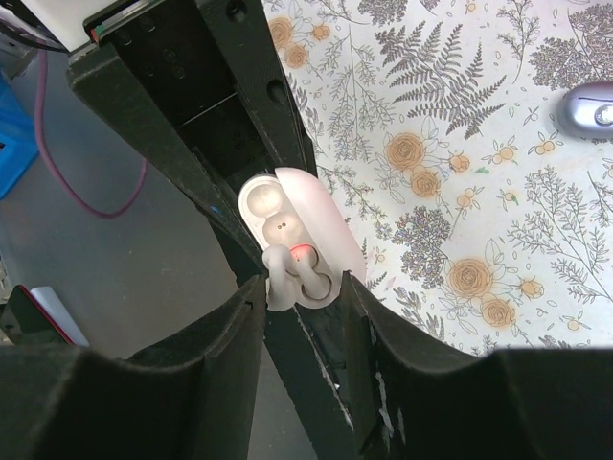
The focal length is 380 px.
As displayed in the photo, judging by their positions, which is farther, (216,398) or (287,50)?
(287,50)

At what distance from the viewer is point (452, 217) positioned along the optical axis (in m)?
0.383

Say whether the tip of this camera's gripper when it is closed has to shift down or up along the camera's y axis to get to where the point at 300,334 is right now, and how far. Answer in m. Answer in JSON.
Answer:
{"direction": "down", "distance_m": 0.097}

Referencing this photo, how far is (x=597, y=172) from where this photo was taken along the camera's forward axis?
1.123ft

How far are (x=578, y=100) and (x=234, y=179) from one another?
0.316 meters

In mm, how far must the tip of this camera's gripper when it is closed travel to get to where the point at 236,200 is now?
50

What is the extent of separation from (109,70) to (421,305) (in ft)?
1.138

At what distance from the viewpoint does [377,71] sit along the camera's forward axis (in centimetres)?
41.3

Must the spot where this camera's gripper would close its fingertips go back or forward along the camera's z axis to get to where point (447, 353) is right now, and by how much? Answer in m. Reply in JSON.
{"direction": "back", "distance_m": 0.074}

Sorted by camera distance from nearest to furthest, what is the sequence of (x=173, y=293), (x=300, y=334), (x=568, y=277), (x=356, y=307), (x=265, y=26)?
(x=356, y=307) → (x=265, y=26) → (x=568, y=277) → (x=300, y=334) → (x=173, y=293)

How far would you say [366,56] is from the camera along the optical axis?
417mm

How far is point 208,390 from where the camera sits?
0.211ft

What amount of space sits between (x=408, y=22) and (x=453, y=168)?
167 mm

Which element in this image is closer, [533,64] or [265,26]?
[265,26]

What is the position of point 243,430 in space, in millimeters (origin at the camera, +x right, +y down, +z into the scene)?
(-17, 52, 99)

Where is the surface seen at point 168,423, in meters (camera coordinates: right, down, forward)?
(-0.021, 0.028, 0.055)

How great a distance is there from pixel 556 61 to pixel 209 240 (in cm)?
42.0

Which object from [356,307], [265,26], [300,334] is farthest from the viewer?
[300,334]

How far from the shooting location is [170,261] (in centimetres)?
49.8

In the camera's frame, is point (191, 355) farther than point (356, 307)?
No

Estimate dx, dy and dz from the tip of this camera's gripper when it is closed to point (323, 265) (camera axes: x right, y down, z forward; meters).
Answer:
(0.009, -0.005, 0.017)

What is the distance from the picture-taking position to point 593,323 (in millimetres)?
340

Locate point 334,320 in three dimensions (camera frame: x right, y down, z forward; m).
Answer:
(0.031, 0.097, 0.425)

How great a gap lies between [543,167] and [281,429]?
40.0cm

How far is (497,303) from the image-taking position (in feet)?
1.205

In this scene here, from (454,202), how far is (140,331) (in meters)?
0.433

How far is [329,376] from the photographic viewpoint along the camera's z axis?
1.381 feet
